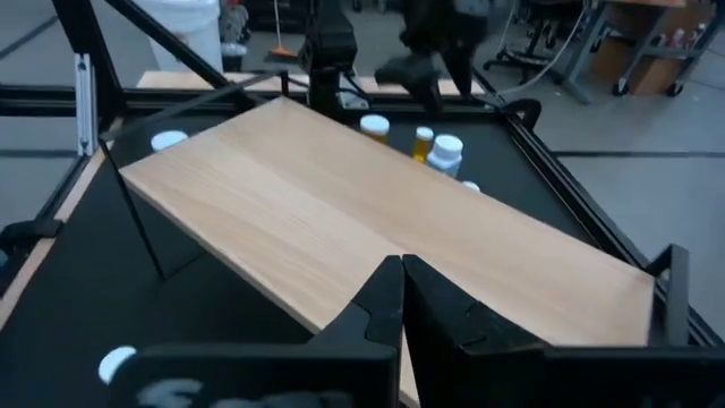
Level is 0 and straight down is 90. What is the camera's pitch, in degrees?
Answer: 43
